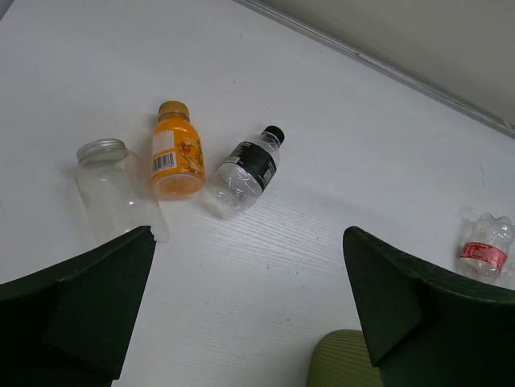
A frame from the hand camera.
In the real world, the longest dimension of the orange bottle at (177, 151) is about 13 cm.
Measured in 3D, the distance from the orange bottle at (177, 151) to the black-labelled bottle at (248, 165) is 9 cm.
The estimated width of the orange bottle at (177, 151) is 6 cm.
